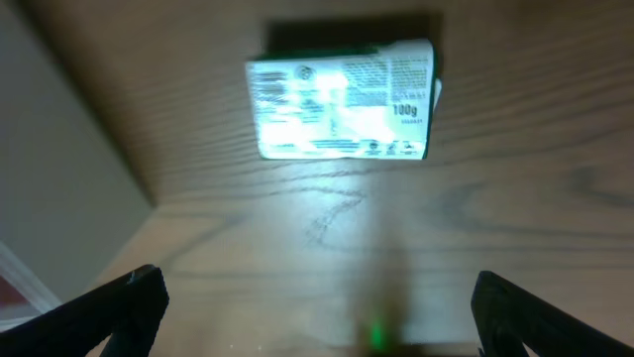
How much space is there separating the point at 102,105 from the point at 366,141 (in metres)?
0.17

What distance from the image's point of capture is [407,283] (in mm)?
249

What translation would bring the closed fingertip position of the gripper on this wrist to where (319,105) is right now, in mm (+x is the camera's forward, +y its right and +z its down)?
(62, 3, -70)

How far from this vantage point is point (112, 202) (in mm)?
217

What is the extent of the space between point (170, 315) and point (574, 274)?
343mm

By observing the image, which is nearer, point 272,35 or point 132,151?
point 272,35

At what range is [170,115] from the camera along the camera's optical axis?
201mm

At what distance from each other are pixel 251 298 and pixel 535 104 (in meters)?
0.25

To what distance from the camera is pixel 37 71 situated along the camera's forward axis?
17.8cm

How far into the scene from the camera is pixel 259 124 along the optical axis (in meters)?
0.17

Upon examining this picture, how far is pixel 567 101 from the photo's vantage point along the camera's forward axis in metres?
0.17

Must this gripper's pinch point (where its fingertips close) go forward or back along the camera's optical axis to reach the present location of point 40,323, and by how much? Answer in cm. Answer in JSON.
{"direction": "back", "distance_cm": 3.5}

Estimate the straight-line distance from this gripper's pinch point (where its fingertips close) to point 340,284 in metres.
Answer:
0.17

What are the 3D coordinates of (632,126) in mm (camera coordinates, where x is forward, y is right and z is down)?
(169, 169, -27)

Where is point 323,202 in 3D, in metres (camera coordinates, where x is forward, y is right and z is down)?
(0.220, 0.006, 0.018)

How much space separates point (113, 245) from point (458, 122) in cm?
23.3

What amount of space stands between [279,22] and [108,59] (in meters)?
0.11

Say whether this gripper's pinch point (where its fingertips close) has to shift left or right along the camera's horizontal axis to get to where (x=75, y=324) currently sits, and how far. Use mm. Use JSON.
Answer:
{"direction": "left", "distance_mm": 47}

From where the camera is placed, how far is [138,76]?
19.0 centimetres

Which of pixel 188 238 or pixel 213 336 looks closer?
pixel 188 238

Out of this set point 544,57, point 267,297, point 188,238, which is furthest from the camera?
point 267,297

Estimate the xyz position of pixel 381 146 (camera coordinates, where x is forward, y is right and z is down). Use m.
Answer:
(0.163, 0.034, -0.016)

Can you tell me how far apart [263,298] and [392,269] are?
11.7 centimetres

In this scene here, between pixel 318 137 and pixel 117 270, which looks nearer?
pixel 318 137

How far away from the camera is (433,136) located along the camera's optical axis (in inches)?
7.31

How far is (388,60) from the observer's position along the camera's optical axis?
14.4 cm

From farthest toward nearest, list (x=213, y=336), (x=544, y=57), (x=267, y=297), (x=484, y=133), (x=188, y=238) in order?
(x=213, y=336), (x=267, y=297), (x=188, y=238), (x=484, y=133), (x=544, y=57)
